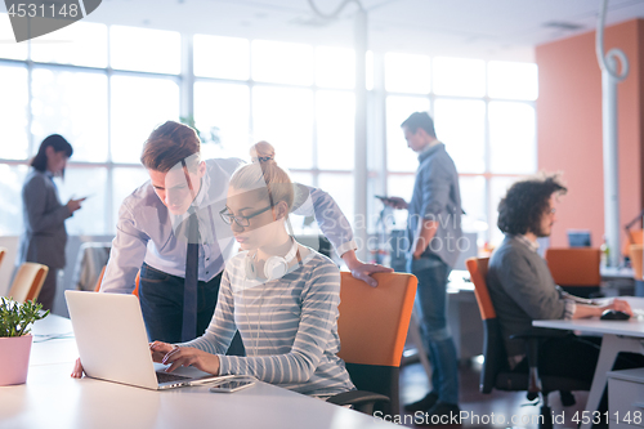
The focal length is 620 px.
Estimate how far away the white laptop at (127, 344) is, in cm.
125.1
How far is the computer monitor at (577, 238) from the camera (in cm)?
599.8
